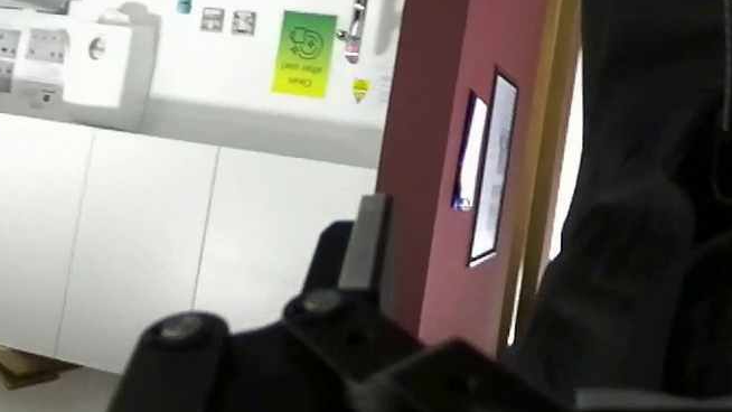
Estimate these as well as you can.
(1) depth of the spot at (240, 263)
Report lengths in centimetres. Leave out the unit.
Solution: 238.9
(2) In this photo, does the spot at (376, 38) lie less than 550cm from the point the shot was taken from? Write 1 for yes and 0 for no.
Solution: 1
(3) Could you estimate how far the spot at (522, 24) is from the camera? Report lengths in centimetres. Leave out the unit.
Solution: 251.8
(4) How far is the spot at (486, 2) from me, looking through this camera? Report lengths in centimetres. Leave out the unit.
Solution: 200.6
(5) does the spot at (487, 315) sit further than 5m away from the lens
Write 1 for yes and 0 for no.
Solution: 0
